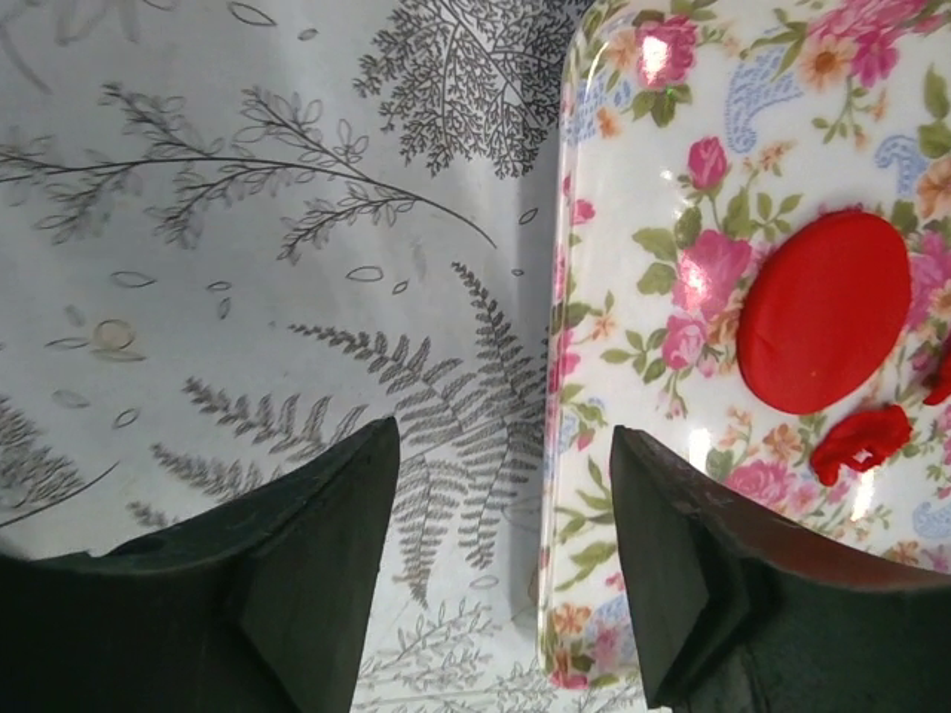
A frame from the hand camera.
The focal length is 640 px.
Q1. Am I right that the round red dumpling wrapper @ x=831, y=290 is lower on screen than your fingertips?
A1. no

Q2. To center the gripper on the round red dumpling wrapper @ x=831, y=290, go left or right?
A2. right

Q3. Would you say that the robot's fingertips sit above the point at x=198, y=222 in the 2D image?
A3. no

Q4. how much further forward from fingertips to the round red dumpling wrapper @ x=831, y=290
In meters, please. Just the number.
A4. 0.059

